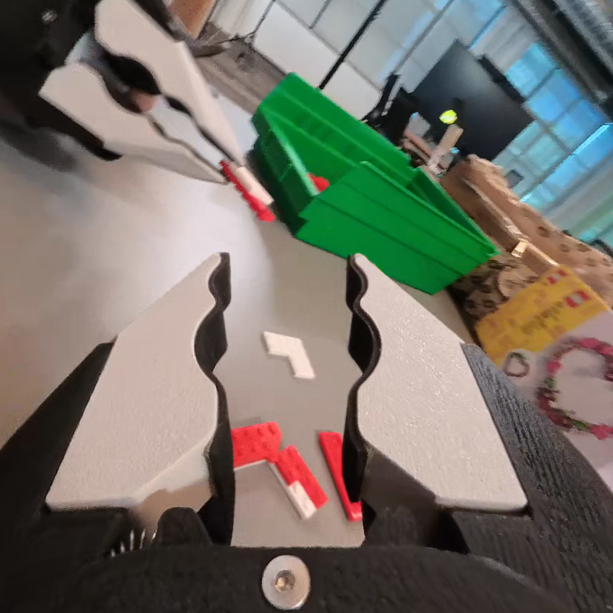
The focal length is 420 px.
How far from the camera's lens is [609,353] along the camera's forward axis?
0.44 m

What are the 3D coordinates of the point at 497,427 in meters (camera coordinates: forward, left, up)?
(0.076, -0.034, -0.021)

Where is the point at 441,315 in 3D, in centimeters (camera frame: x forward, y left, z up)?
(56.3, -17.9, -1.1)

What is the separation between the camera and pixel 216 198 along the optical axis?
37.4 cm

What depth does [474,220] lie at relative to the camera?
635 mm

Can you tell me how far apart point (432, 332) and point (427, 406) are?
2.3cm

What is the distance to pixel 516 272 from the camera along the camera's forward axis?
619 mm

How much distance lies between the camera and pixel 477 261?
0.55m

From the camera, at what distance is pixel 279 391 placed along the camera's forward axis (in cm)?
25.4

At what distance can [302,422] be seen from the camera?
24.9cm

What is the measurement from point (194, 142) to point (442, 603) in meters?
0.40

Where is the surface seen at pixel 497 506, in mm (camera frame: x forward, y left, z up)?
(64, -28, -30)

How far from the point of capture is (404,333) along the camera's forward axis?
0.319 feet

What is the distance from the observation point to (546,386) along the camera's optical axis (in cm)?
47.2
